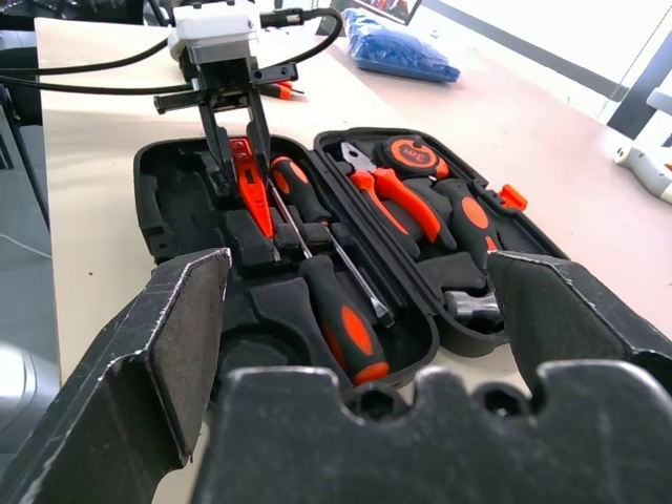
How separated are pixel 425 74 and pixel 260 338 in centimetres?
59.1

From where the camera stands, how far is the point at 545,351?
76 millimetres

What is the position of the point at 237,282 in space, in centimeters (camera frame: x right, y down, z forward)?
(-5.7, 2.1, 26.0)

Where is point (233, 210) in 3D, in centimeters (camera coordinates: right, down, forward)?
(-7.2, -3.0, 31.1)

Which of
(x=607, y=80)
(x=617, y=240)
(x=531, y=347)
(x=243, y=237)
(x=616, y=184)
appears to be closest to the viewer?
(x=531, y=347)

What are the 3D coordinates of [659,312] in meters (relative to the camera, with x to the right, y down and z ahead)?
(0.286, 0.054, 0.353)

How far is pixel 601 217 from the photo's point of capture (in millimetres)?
464

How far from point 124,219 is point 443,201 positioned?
0.827ft

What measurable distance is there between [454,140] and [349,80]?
200mm

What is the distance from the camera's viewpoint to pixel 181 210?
11.76 inches

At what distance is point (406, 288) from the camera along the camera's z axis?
0.860 feet

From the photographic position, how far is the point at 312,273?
10.21 inches

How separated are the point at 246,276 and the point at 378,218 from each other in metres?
0.109

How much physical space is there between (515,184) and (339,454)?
0.498 metres

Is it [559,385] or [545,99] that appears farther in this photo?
[545,99]

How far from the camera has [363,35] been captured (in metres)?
0.632

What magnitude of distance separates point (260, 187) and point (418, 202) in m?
0.128

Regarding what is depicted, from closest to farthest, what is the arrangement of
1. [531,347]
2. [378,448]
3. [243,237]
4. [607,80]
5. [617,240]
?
[378,448], [531,347], [243,237], [617,240], [607,80]

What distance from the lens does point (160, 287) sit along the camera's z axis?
0.071m

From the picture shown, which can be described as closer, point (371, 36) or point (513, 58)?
point (371, 36)

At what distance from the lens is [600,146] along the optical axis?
0.660 metres

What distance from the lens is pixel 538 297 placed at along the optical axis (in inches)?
3.13
